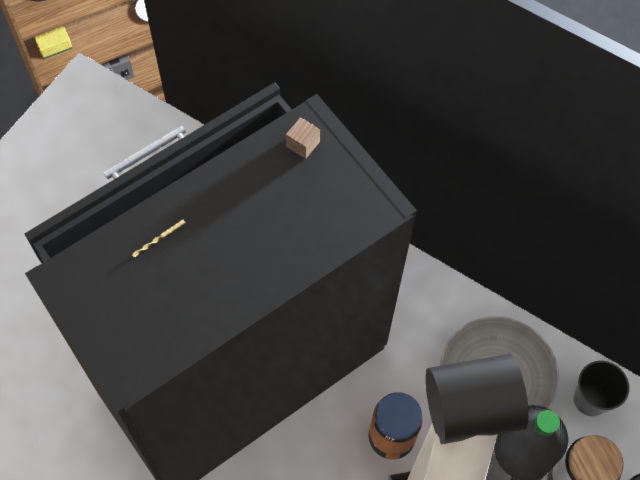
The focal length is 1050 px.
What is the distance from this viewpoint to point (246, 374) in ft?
4.446

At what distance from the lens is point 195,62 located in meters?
2.188

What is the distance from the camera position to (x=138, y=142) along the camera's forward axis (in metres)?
1.882

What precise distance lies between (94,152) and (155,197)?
2.067ft

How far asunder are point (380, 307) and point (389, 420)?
0.170 meters

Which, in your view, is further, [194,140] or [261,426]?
[261,426]

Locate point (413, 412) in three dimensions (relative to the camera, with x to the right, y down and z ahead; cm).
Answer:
(13.7, 25.3, 154.5)

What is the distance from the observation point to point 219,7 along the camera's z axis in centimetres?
195.0

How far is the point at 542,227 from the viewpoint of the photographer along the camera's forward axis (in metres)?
1.920

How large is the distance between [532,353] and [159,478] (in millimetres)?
631

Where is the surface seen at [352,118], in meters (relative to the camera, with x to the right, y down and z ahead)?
(0.062, -0.231, 1.999)

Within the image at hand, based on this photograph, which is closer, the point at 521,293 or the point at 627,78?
the point at 627,78

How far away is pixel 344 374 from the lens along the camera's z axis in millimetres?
1692

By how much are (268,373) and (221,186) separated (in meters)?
0.279

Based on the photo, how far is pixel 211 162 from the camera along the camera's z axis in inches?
51.40

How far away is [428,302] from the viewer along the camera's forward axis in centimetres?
176.2

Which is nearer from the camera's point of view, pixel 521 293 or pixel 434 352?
pixel 434 352
